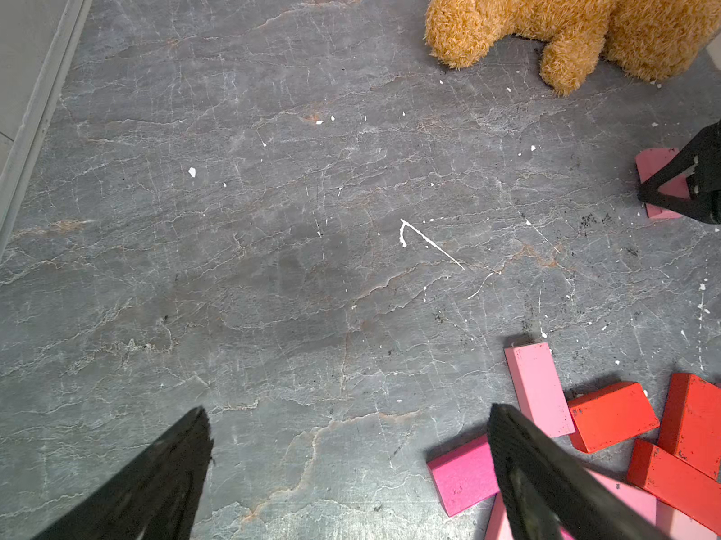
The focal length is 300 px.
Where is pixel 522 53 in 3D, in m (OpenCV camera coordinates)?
(0.177, -0.221, 0.326)

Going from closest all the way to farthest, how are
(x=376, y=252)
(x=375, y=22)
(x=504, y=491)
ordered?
(x=504, y=491) → (x=376, y=252) → (x=375, y=22)

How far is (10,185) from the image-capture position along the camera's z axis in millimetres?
306

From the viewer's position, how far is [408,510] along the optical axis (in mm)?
215

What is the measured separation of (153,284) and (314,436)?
17.3 cm

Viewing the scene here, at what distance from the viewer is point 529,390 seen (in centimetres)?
22.5

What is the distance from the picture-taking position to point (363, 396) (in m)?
0.232

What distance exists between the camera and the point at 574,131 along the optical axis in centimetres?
30.2

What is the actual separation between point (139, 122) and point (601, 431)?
0.460 m

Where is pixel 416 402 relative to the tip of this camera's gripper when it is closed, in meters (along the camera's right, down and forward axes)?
(0.044, 0.046, 0.136)

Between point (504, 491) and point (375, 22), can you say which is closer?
point (504, 491)

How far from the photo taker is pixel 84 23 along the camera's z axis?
317 millimetres

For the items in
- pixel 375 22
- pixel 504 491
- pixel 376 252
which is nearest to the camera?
pixel 504 491

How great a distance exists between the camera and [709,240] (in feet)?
0.906

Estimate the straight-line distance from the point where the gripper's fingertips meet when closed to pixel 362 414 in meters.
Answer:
0.142

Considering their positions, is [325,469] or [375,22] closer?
[325,469]

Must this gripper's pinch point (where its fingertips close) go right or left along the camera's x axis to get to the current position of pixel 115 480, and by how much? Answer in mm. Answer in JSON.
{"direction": "left", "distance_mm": 52}

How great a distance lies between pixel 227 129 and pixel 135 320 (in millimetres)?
181

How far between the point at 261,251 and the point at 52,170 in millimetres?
212

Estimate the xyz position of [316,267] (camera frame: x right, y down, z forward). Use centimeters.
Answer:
(-3.7, -0.2, 25.6)

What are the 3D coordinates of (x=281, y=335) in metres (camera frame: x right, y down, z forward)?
(-0.063, 0.048, 0.240)

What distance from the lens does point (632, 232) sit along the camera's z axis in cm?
27.6

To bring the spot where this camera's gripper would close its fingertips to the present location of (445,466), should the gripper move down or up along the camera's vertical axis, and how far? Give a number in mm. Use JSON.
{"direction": "down", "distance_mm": 77}

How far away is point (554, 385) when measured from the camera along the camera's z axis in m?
0.227

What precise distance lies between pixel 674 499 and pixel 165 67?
1.789 feet

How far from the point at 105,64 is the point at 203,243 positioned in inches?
9.01

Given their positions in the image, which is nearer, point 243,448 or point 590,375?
point 243,448
